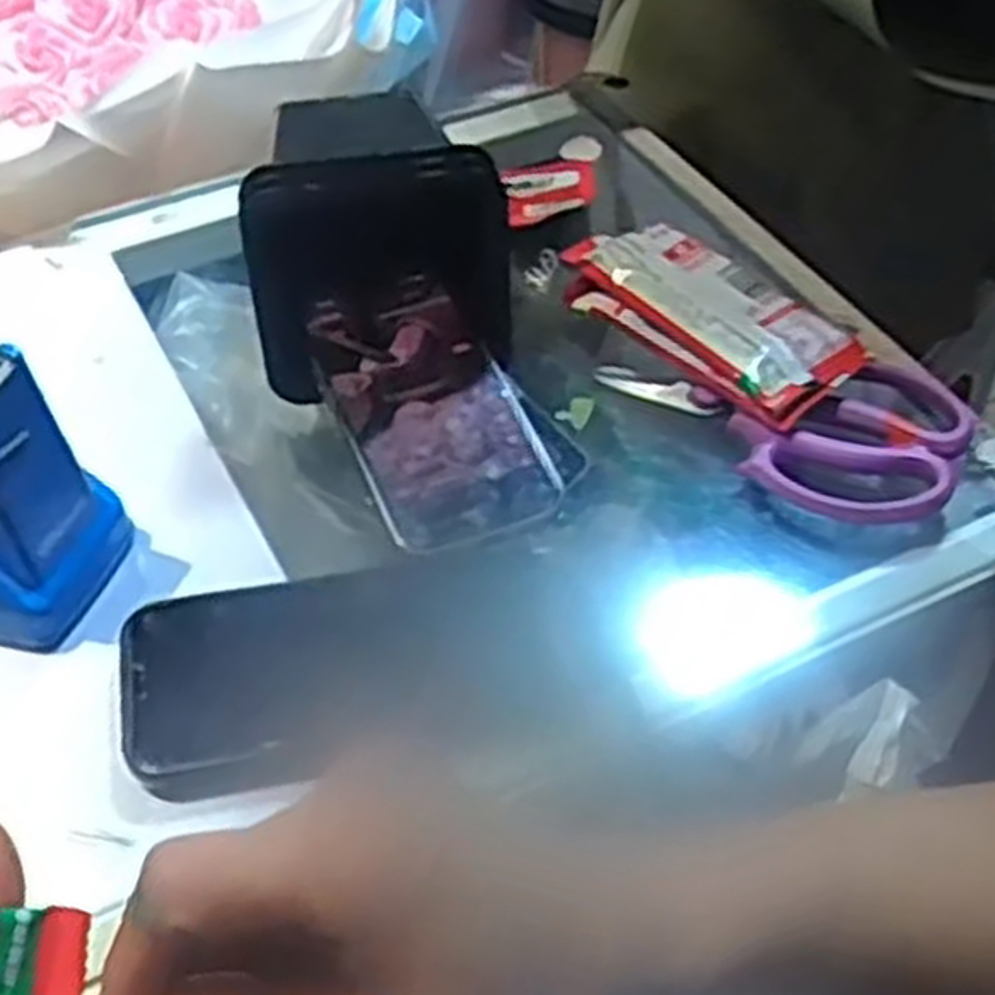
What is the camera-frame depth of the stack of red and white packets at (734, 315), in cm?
55.4
